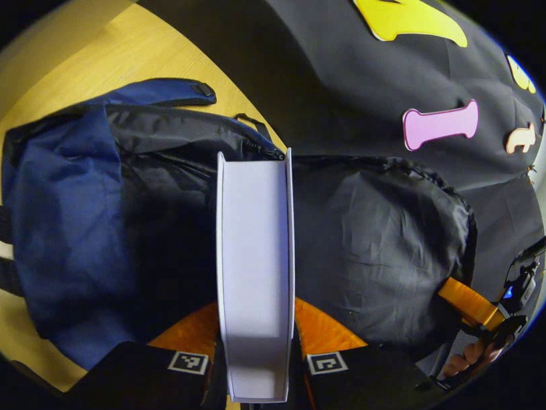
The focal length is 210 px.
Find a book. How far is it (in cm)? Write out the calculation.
Pixel: (253, 262)
Opposite edges: (216, 277), (294, 276)
Span in the image = √((294 − 216)² + (277 − 276)²) = 78 px
Physical span ≈ 3.9 cm
Distance from the camera = focal length × physical span / span in the image = 210 × 3.9 / 78 = 10.5 cm
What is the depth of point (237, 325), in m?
0.096
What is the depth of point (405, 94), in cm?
32.4
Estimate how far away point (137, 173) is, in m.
0.166
